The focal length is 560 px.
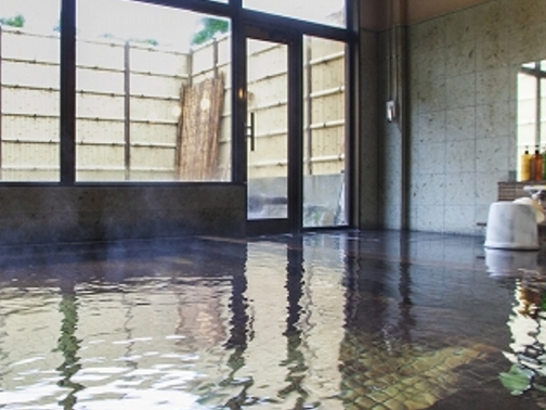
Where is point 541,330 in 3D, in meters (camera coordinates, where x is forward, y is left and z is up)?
(1.75, -0.73, -0.35)

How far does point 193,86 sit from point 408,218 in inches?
108

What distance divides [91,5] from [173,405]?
171 inches

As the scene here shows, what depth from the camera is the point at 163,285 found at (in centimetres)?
235

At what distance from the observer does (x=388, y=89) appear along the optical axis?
6566 mm

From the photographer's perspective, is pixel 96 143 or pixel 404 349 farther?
pixel 96 143

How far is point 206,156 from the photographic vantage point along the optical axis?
5.57m

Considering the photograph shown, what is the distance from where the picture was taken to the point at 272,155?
594 cm

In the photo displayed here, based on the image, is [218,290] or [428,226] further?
[428,226]

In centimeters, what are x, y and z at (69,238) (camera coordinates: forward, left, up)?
(434, 164, -27)

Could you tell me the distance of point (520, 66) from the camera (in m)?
5.61

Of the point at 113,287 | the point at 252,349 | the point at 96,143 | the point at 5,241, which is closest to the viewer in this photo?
the point at 252,349

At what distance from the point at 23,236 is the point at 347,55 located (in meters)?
4.08

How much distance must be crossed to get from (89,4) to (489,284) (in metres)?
3.73

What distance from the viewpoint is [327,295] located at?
2234mm

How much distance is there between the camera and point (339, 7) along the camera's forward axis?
21.2 ft

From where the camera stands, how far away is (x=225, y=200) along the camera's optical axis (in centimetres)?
536

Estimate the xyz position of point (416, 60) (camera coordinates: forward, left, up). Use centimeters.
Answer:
(644, -148, 155)

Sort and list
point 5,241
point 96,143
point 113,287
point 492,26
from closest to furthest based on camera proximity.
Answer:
1. point 113,287
2. point 5,241
3. point 96,143
4. point 492,26

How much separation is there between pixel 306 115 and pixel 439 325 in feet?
15.4

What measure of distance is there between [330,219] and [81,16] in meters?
3.44

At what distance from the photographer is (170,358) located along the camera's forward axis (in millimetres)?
1306

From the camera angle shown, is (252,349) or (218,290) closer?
(252,349)
